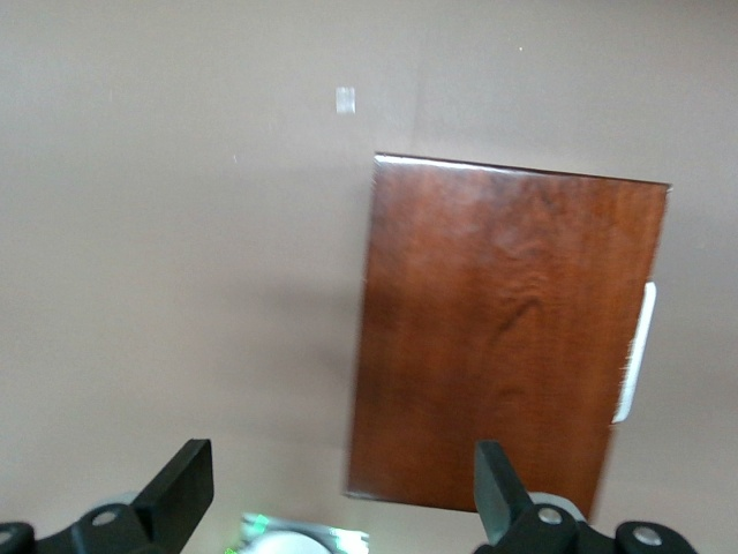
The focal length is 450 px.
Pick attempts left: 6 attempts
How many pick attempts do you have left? 6 attempts
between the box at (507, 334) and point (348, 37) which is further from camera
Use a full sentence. Of the box at (507, 334) and point (348, 37), the one with the larger depth is point (348, 37).
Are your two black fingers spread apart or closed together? Spread apart
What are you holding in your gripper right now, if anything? Nothing
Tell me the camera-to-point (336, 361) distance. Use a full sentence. From the lens, point (336, 361) is about 65.1 cm away.
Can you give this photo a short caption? Glossy brown wood-grain object on a plain surface
